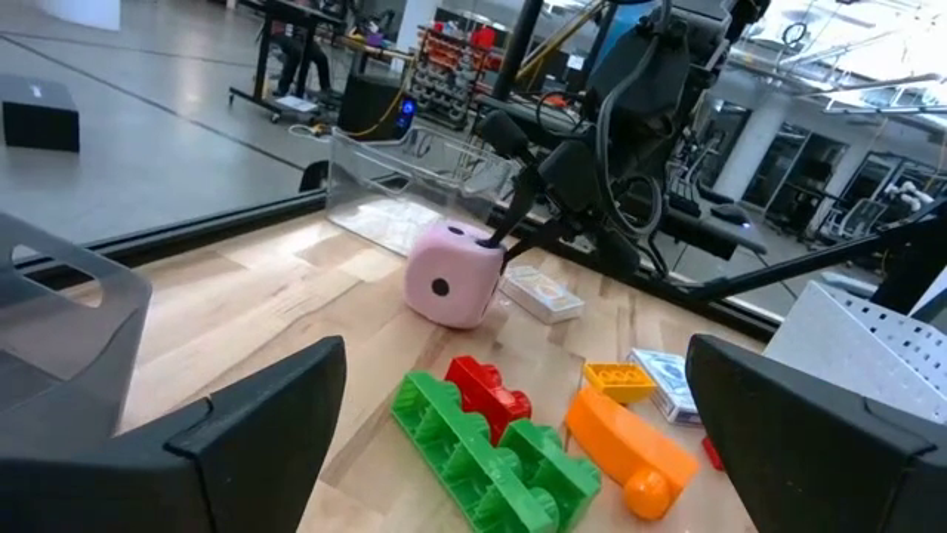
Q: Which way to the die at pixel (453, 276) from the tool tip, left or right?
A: left
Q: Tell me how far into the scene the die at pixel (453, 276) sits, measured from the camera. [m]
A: 0.428
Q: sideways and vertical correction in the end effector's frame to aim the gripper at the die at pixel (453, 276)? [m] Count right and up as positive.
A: (-0.033, -0.094)
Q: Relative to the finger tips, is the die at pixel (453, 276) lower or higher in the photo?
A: higher
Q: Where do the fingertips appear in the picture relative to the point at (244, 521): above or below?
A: above
